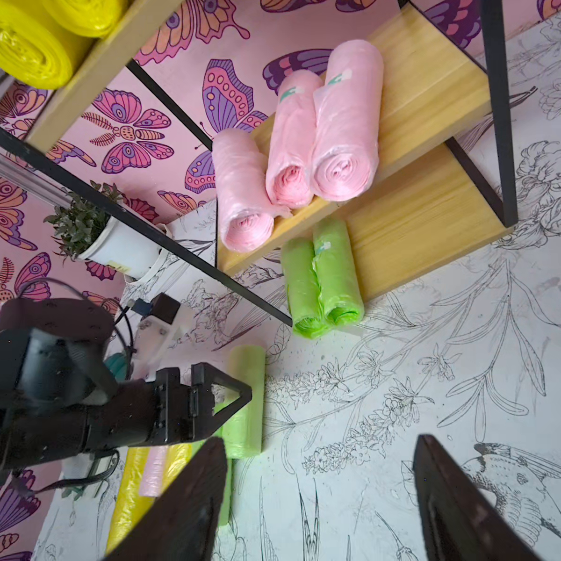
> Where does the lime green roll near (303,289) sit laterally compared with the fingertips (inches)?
Should be 0.9in left.
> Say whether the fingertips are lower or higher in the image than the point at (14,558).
The fingertips are higher in the image.
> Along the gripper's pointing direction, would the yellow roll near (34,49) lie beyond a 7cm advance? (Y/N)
Y
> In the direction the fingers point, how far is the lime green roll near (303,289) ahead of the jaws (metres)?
The lime green roll near (303,289): 0.296m.
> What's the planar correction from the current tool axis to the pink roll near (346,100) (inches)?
It's 0.8in right and 3.6in up in the gripper's frame.
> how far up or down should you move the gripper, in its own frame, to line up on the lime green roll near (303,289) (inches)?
Shift 4.3in down.
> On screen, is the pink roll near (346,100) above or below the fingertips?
In the frame, the pink roll near (346,100) is above the fingertips.
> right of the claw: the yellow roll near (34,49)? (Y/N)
N
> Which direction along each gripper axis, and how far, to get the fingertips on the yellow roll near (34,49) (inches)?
It's 7.0in left, 4.6in up and 6.6in forward.
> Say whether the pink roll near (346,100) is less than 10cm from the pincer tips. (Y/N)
N
